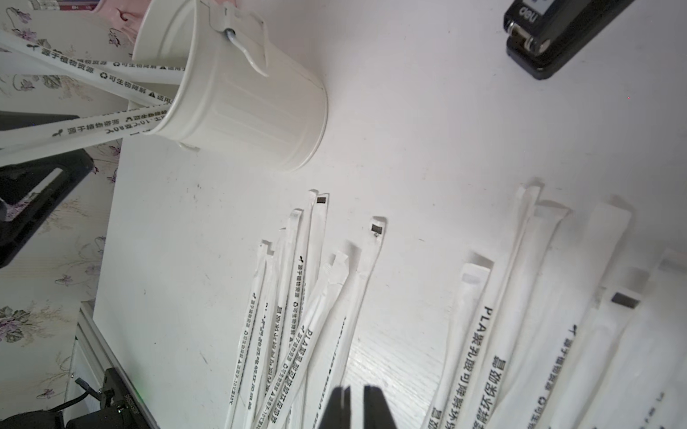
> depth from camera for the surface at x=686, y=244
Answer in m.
~0.128 metres.
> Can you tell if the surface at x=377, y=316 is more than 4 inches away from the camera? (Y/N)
Y.
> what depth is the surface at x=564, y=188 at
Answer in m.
~0.157 metres.
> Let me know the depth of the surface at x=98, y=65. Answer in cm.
~21.4 centimetres.
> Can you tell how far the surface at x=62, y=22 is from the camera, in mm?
~535 millimetres.
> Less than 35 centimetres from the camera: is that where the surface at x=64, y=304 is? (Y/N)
N.
